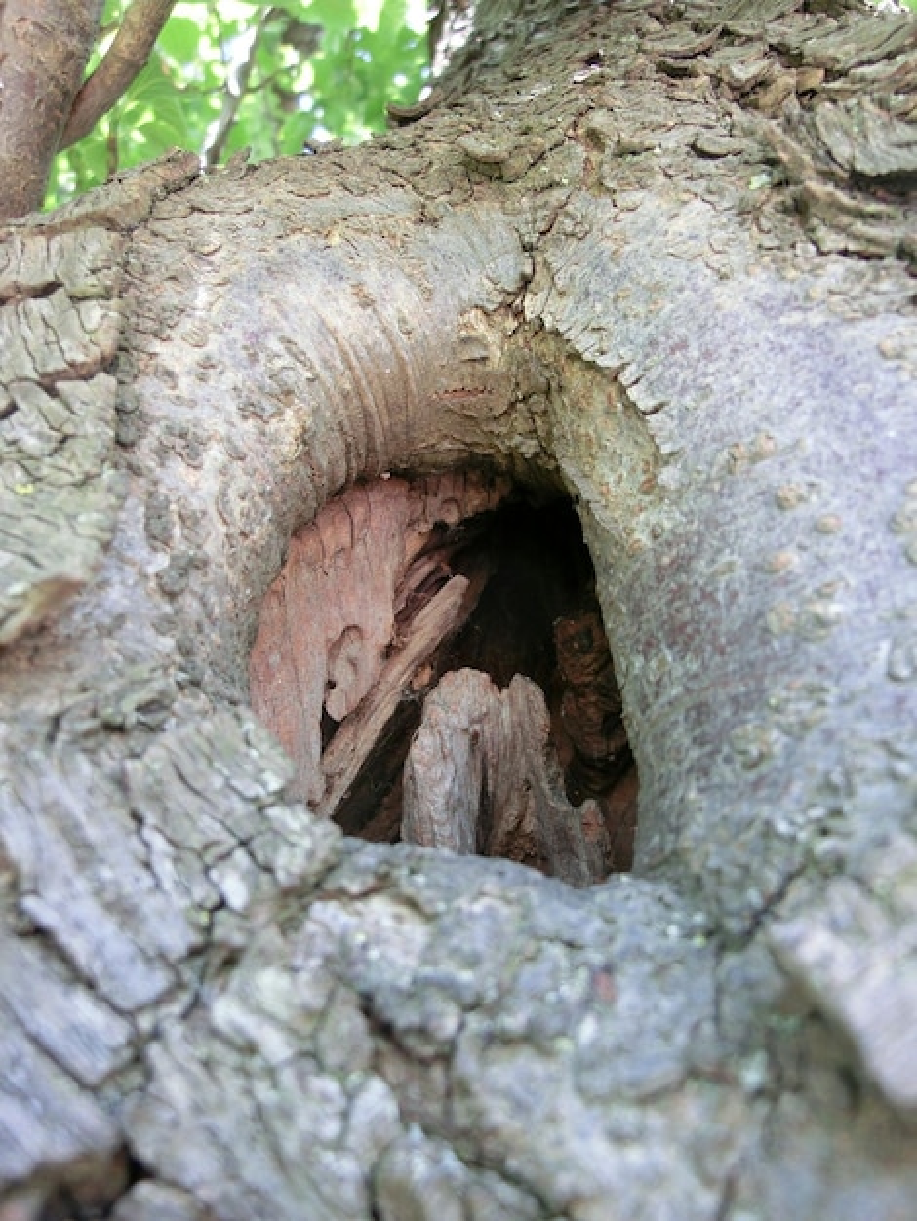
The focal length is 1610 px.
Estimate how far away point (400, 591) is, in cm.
39.5
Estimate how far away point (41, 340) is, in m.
0.32
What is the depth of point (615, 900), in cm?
27.9
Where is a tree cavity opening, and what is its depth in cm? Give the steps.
Location: (449, 673)
Edge pixels: (328, 502), (598, 880)
Span in pixels = √((598 − 328)² + (880 − 502)²) = 465 px
Real span ≈ 11.0 cm
Depth = focal length × real span / span in pixels = 1610 × 11.0 / 465 = 38.1 cm
